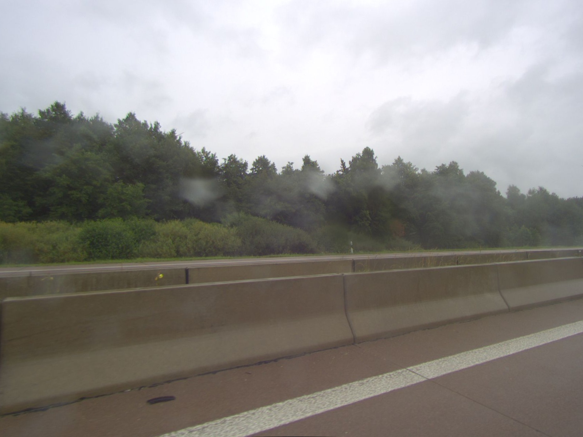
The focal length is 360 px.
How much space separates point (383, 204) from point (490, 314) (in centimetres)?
5843

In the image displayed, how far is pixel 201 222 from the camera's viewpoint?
91.9ft

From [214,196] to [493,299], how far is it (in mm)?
50000

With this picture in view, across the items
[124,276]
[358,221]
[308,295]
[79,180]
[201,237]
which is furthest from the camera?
[358,221]

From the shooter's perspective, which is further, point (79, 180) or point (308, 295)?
point (79, 180)

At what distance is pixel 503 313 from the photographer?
19.5 ft

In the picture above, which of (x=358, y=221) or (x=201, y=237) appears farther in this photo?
(x=358, y=221)

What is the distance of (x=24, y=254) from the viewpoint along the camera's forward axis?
21403 mm

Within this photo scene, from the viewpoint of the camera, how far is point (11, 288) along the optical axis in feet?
15.5

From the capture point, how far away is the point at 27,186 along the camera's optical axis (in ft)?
116

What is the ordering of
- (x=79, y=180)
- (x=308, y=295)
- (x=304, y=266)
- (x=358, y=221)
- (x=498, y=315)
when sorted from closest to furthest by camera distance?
(x=308, y=295) < (x=498, y=315) < (x=304, y=266) < (x=79, y=180) < (x=358, y=221)

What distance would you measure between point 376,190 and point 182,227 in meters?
43.6

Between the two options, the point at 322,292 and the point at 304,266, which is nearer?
the point at 322,292

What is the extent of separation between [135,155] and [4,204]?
15.0m

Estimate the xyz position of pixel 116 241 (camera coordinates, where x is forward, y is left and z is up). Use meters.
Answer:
(23.42, 11.39, -1.41)

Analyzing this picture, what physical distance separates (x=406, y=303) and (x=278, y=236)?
23.4 meters

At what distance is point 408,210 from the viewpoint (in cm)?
7050

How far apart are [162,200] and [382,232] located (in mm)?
34667

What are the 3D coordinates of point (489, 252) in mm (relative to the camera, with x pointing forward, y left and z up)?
(10271, -5719, -947)

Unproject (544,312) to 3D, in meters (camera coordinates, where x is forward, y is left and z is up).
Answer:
(6.05, -4.30, -1.54)

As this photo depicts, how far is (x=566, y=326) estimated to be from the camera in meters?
5.28

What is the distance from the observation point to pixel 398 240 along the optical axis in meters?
38.6

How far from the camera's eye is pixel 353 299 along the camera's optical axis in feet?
15.6
